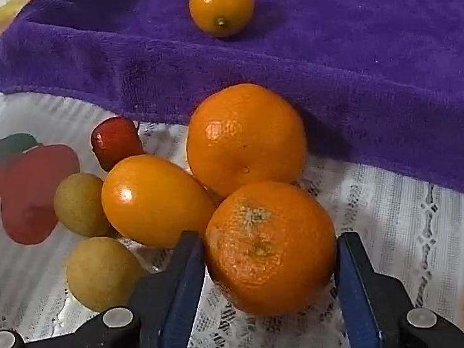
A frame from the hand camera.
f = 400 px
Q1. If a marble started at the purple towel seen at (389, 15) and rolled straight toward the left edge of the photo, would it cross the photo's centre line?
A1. yes

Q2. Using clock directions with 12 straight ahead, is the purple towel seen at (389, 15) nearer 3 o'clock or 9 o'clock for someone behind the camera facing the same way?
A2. 3 o'clock

